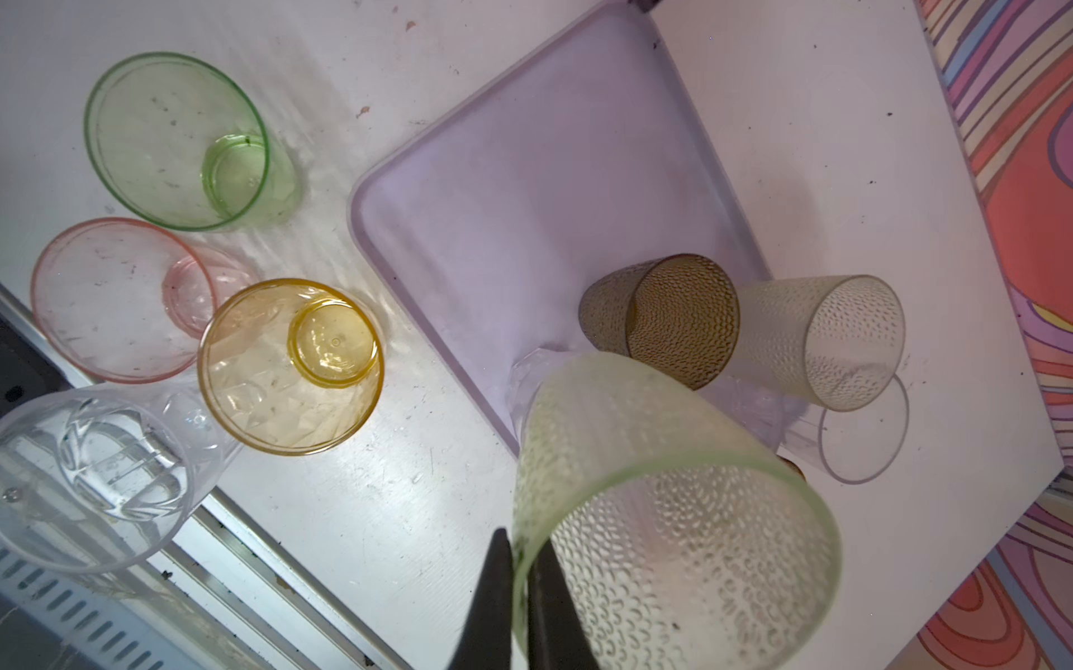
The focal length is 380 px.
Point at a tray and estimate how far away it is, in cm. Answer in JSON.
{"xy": [564, 180], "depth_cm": 29.0}
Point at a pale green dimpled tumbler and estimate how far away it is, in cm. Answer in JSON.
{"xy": [203, 166], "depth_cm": 23.2}
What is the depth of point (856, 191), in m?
0.359
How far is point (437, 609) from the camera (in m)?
0.315
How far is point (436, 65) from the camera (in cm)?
26.1
